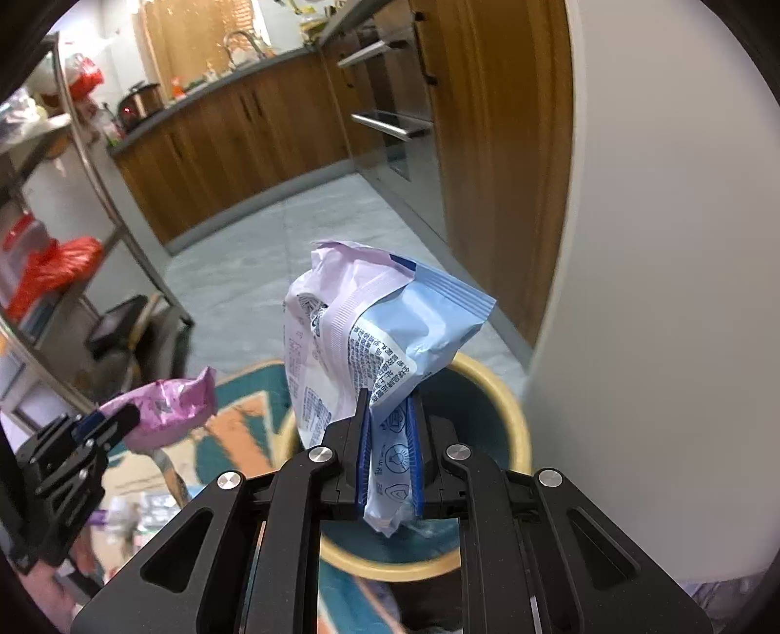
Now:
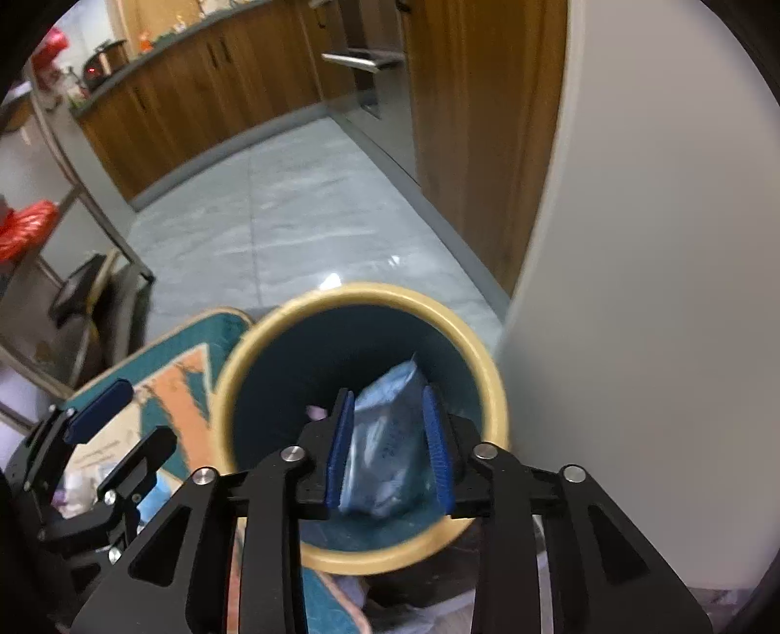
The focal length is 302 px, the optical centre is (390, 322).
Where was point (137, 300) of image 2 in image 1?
[177, 342]
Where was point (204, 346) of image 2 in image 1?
[263, 394]
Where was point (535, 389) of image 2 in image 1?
[553, 428]
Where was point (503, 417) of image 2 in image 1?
[526, 450]
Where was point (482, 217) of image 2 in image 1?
[507, 278]
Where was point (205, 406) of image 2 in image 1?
[266, 445]
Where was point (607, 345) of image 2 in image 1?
[604, 388]
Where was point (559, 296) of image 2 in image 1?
[568, 352]
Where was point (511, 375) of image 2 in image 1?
[533, 417]
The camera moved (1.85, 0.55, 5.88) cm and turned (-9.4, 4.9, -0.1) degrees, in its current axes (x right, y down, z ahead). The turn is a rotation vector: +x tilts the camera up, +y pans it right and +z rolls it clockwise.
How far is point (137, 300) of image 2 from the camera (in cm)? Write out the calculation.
Same point in image 1: (177, 342)
Lens distortion: too large to triangulate
Depth: about 75.1 cm
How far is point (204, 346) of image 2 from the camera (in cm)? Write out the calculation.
Same point in image 1: (263, 394)
Lens distortion: too large to triangulate
Depth: about 31.0 cm
